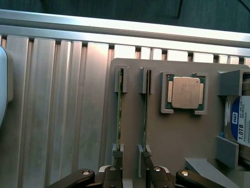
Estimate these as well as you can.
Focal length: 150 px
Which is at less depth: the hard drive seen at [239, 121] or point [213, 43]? The hard drive seen at [239, 121]
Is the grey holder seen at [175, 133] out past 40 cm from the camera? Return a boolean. False
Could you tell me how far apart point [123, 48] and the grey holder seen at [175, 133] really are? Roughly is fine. Around 15 cm
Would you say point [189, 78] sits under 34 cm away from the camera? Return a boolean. True
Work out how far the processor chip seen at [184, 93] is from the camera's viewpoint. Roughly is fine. Around 21 cm
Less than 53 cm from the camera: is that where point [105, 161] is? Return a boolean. True
